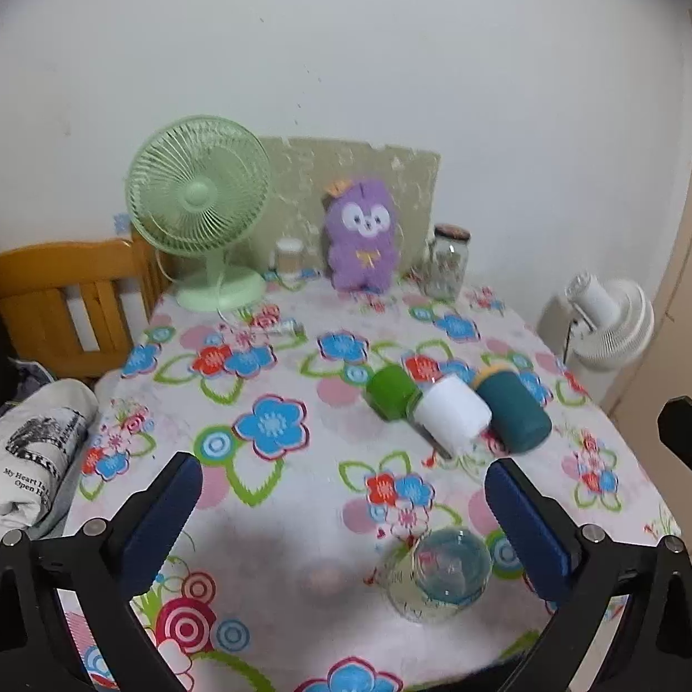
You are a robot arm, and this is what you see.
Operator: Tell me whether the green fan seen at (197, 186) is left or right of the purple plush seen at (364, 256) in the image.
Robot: left
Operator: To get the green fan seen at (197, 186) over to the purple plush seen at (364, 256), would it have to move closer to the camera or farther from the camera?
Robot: farther
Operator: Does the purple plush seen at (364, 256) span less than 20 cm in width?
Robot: Yes.
